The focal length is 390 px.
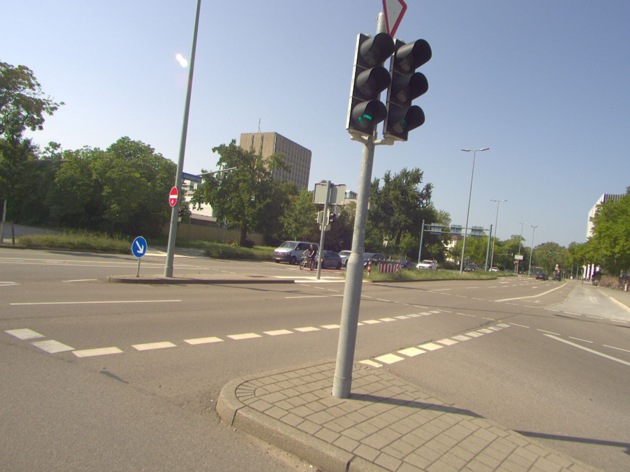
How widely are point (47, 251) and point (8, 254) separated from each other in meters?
3.62

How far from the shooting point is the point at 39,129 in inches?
2023

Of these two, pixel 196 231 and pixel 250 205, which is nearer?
pixel 250 205

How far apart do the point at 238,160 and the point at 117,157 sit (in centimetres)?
1550

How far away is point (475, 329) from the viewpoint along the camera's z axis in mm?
8789

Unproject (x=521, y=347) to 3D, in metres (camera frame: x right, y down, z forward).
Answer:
(4.08, 2.13, 7.49)

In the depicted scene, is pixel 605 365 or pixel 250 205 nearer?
pixel 605 365

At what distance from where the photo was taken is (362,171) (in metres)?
3.57

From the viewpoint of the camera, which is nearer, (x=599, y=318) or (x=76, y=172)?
(x=599, y=318)

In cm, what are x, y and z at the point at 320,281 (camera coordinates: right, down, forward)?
(27, 196, 1726)

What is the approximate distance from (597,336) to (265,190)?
35639mm

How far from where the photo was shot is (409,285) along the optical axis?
20.3 metres

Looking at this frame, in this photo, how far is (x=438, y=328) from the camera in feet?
27.6

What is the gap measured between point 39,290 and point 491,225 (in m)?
61.9

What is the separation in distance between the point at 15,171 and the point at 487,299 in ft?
76.9

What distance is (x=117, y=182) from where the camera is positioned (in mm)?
28179

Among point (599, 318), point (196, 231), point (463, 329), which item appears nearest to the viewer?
point (463, 329)

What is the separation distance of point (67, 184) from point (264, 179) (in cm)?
1921

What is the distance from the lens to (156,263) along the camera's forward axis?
764 inches

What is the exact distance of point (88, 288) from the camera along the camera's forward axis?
30.0ft

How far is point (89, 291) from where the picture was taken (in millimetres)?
8613

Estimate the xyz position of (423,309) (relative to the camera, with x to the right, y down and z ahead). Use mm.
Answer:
(3171, 2083, 11246)

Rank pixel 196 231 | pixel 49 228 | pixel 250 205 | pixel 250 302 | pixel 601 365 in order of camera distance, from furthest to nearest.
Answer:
pixel 196 231
pixel 250 205
pixel 49 228
pixel 250 302
pixel 601 365
